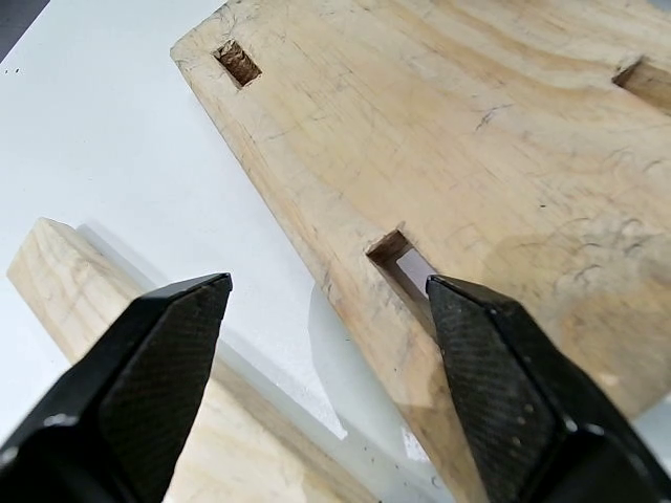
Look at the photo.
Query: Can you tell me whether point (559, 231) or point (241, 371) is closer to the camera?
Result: point (559, 231)
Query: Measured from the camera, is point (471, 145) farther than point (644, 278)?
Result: Yes
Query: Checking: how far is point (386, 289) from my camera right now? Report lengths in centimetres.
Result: 10.3
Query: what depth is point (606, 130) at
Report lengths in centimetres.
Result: 9.8
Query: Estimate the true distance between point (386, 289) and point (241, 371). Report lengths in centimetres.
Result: 7.2
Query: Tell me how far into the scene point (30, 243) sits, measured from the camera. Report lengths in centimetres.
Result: 16.0
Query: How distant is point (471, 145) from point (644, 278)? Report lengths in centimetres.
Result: 6.2
